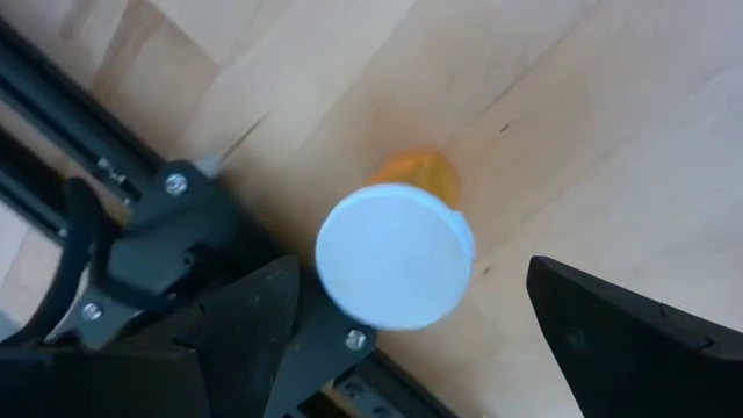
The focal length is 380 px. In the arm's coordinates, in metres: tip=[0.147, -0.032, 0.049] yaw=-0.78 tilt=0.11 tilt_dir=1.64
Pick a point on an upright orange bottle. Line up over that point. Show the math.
Upright orange bottle: at (401, 238)
Spot straight below the gripper: (409, 277)
Gap right in the picture ≈ -0.003 m
Gap up in the picture ≈ 0.011 m
Picture right, in the arm's axes = (cos(yaw), sin(yaw)) = (cos(-0.78), sin(-0.78)) = (0.711, -0.703)
Picture up, in the arm's axes = (-sin(yaw), cos(yaw)) = (0.703, 0.711)
Move = gap right × picture right + gap up × picture up = -0.003 × (0.711, -0.703) + 0.011 × (0.703, 0.711) = (0.006, 0.010) m
Goal = tip + move = (0.147, -0.032) + (0.006, 0.010) = (0.153, -0.022) m
Distance to move = √(0.006² + 0.010²) = 0.012 m
Lined up before moving (within 0.02 m)? 0.012 < 0.02, so yes
